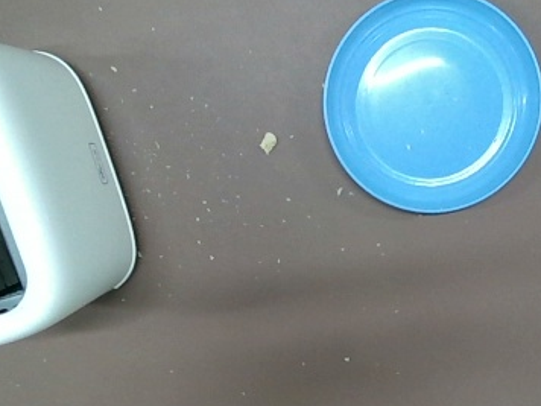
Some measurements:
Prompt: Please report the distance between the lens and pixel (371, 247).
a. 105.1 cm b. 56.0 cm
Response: b

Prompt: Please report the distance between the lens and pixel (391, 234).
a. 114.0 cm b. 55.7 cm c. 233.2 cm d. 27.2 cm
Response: b

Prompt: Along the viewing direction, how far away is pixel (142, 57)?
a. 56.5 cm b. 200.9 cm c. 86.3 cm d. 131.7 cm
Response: a

